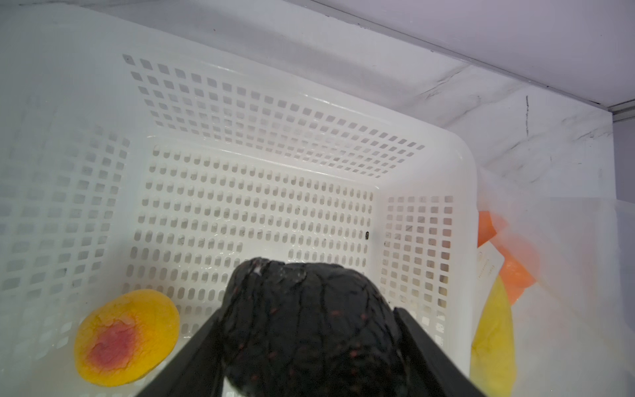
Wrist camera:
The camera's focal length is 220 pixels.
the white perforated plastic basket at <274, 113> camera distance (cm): 19.2
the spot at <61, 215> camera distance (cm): 16.8
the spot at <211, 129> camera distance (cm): 21.8
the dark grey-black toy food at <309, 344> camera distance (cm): 6.7
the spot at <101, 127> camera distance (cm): 19.3
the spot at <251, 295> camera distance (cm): 7.7
